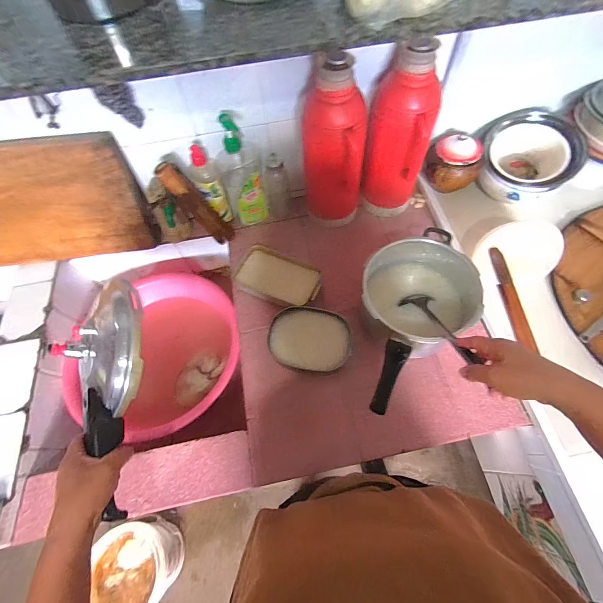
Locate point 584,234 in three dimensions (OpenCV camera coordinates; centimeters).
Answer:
(66.5, -15.7, 70.8)

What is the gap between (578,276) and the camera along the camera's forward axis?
66.8cm

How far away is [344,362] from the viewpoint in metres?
0.63

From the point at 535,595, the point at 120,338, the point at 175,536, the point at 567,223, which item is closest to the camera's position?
the point at 535,595

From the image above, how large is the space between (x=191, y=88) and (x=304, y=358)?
1.872ft

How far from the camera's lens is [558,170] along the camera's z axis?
26.63 inches

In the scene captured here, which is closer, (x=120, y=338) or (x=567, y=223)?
(x=120, y=338)

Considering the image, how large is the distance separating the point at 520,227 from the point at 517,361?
0.44m

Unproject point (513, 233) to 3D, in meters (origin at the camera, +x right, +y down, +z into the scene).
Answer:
(0.468, -0.151, 0.669)

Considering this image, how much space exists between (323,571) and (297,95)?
0.75 m

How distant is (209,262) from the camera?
3.069ft

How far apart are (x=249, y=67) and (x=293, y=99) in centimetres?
10.1

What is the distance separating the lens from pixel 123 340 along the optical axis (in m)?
0.42

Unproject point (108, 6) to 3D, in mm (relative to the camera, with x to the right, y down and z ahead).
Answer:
(-269, -414, 435)

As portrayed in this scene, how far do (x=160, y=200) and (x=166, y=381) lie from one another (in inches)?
17.20

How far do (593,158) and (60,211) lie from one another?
3.940 ft

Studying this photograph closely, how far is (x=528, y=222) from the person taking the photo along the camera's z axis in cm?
64.4

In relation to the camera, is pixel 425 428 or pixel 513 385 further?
pixel 425 428

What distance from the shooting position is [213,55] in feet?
1.25

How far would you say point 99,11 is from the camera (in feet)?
1.43

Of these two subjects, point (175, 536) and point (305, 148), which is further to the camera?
point (175, 536)

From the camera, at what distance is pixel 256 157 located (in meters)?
0.72

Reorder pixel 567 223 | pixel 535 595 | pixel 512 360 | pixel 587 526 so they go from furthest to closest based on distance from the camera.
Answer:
pixel 567 223
pixel 587 526
pixel 512 360
pixel 535 595
